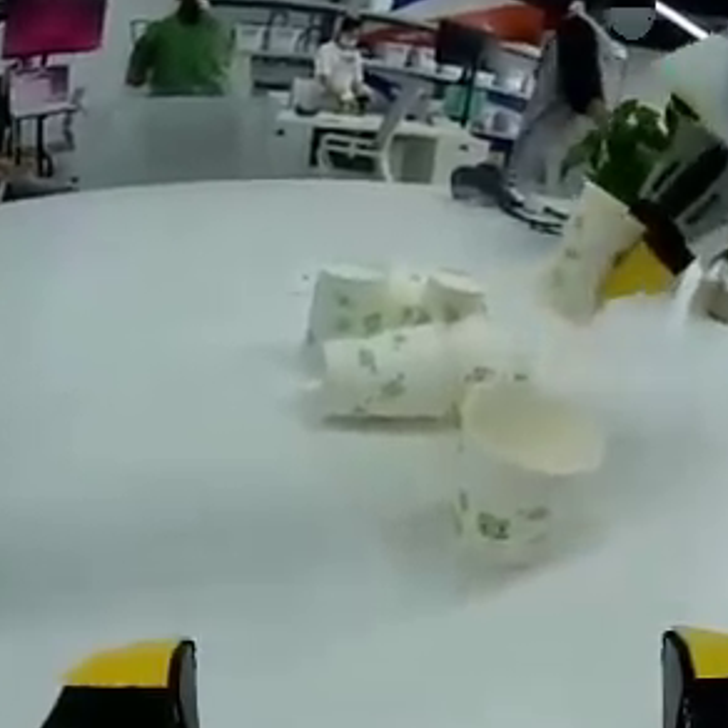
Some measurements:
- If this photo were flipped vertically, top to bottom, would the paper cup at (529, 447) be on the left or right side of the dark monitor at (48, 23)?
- right
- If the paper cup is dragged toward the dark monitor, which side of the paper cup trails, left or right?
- right
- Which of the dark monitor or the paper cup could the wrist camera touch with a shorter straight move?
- the paper cup
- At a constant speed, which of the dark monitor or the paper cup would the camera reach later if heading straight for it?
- the dark monitor
